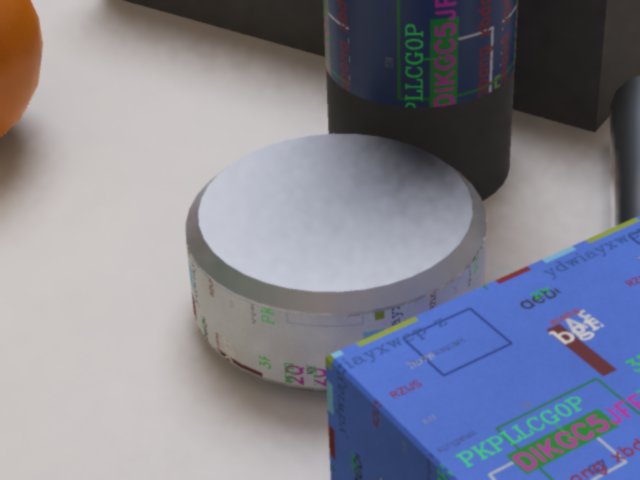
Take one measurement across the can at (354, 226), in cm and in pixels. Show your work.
Actual size ~ 8.6 cm
Endpoints: (200, 330), (447, 164)
Apparent size = sqrt((447 - 200)**2 + (330 - 164)**2) = 298 px
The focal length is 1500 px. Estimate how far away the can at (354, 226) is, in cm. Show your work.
Depth = focal length * actual size / apparent size = 1500 * 8.6 / 298 = 43.3 cm
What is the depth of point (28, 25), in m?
0.491
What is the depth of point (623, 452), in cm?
28.7
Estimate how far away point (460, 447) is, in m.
0.290
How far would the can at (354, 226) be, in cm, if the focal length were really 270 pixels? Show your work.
Depth = focal length * actual size / apparent size = 270 * 8.6 / 298 = 7.8 cm
